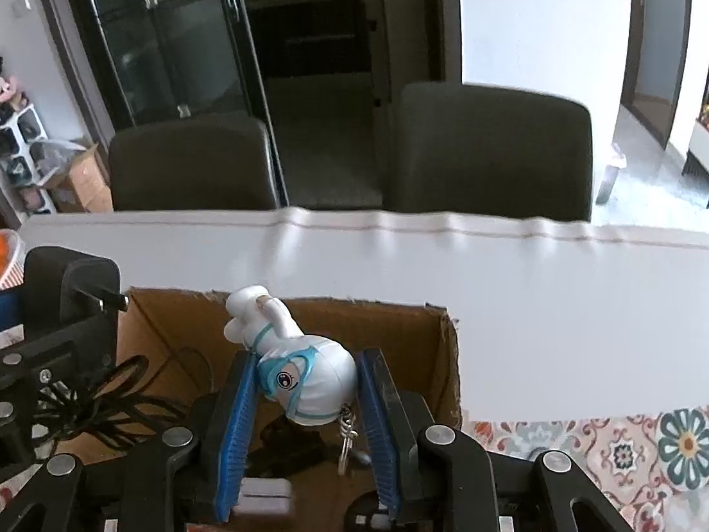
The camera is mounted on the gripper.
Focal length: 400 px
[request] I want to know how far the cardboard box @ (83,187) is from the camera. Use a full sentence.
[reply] The camera sees the cardboard box @ (83,187) at a depth of 161.2 centimetres.
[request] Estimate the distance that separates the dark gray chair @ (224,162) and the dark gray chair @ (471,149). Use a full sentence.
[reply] Taking depth into account, the dark gray chair @ (224,162) and the dark gray chair @ (471,149) are 41.5 centimetres apart.
